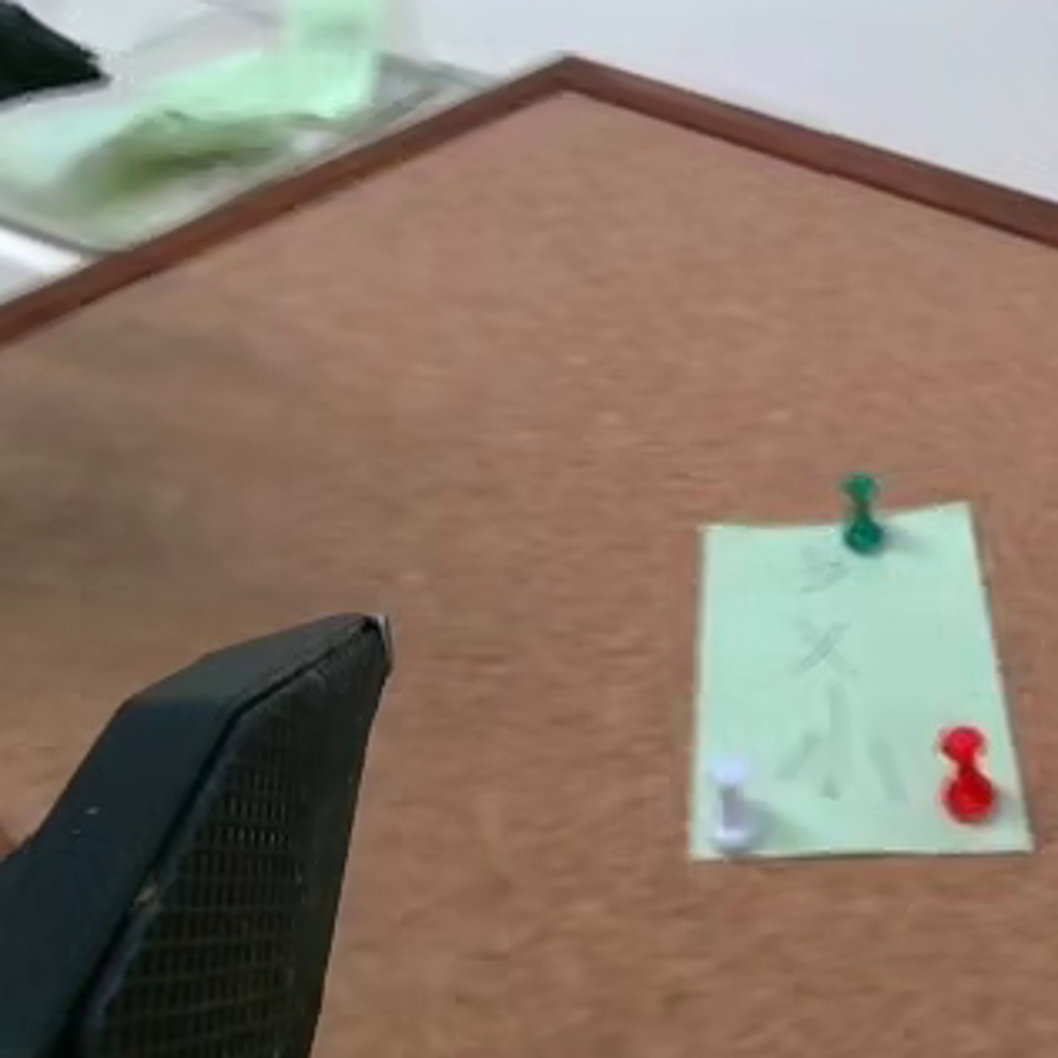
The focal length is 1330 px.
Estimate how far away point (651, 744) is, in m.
0.212
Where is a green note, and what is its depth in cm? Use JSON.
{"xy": [845, 684], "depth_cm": 21.9}
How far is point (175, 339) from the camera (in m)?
0.325
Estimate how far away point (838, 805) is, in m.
0.199
